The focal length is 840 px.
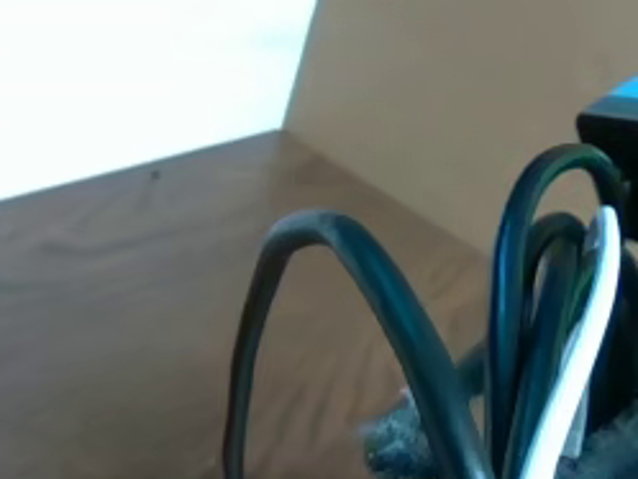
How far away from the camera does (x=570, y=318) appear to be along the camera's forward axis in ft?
0.34

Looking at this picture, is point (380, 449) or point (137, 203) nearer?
point (380, 449)

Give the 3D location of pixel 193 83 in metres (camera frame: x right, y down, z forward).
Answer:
(-0.117, -0.153, 0.875)

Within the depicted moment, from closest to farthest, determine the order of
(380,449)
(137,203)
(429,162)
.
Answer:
(380,449) < (137,203) < (429,162)

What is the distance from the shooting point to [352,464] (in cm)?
60.5

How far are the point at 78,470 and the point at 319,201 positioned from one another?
452 mm

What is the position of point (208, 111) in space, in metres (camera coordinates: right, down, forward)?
(-0.107, -0.132, 0.916)

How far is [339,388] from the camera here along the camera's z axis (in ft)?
2.20

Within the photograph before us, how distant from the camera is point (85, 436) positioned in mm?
566

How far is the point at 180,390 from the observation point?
62.2 centimetres

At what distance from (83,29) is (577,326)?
0.69 m

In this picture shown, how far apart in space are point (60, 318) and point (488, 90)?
1.577 feet

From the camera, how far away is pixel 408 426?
21.6 centimetres

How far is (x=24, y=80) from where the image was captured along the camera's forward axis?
0.71m

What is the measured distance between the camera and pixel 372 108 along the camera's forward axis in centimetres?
97.4

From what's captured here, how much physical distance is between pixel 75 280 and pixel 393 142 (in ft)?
1.34

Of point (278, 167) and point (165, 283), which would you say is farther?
point (278, 167)

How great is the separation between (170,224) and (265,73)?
246mm

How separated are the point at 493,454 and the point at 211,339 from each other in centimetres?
59.7

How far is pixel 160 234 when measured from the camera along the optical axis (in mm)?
785

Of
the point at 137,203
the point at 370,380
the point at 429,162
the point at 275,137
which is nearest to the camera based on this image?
the point at 370,380

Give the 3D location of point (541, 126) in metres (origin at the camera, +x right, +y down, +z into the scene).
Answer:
(0.235, -0.120, 0.858)

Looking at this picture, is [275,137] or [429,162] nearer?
[429,162]
